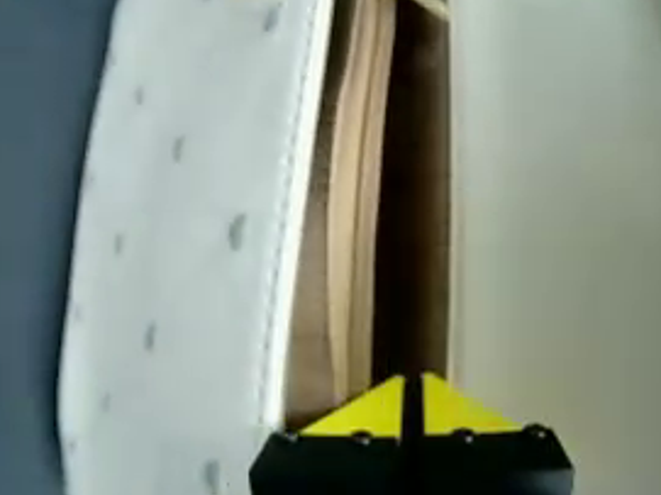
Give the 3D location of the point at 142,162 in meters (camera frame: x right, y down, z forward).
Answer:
(-0.060, -0.025, 0.154)

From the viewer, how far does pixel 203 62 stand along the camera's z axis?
5.41 inches

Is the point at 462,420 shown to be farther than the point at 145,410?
No

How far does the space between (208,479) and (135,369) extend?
1.77 inches

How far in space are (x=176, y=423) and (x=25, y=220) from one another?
0.361 feet

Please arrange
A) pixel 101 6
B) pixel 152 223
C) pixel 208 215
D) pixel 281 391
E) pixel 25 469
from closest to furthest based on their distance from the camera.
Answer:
1. pixel 281 391
2. pixel 208 215
3. pixel 152 223
4. pixel 25 469
5. pixel 101 6

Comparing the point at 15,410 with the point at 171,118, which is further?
the point at 15,410

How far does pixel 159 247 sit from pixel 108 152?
2.46 inches

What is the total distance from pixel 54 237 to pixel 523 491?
18.3 centimetres

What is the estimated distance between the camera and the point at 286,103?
105 mm

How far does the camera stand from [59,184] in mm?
185

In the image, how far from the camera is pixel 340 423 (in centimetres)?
9.1

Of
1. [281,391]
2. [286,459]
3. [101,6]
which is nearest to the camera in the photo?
[286,459]

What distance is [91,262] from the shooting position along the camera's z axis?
175 mm

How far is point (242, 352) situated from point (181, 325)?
2.7 cm

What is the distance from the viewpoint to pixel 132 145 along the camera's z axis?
16.3 centimetres

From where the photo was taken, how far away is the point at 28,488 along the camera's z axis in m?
0.163

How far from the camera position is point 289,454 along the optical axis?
7.8 cm

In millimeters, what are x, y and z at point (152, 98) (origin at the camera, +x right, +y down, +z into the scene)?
(-60, -47, 158)

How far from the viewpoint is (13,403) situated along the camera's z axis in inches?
6.50

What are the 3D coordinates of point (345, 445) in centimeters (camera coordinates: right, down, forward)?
(0.2, 3.2, 7.9)

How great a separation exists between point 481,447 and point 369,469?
0.059ft

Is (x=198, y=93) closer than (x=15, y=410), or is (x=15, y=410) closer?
(x=198, y=93)
